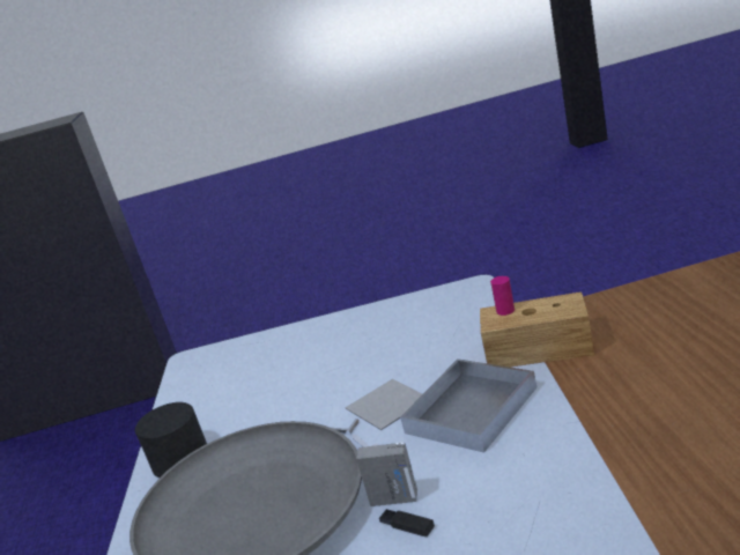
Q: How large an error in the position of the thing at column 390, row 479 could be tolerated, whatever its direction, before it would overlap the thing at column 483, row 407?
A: 64 mm
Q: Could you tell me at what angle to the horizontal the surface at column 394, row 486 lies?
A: 90°
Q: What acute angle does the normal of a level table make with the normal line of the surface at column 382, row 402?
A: 0°
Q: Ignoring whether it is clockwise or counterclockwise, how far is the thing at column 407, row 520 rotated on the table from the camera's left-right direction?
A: 34°
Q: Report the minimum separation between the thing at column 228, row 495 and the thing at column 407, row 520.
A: 23 mm
